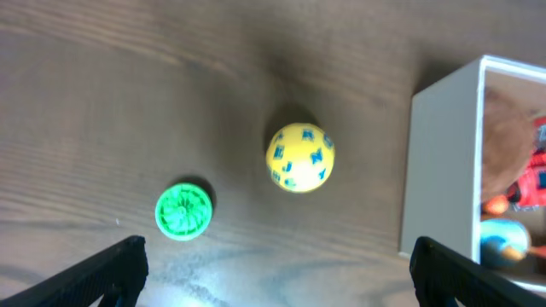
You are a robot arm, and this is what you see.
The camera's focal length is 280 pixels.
Question: Can I get the width of the yellow ball, in centimeters? No need to be exact.
Answer: approx. 6 cm

Question: Can I get the width of the green toy, in centimeters? No need to be exact.
Answer: approx. 5 cm

Question: What is the depth value of the green toy, in centimeters? No need to be exact.
Answer: approx. 26 cm

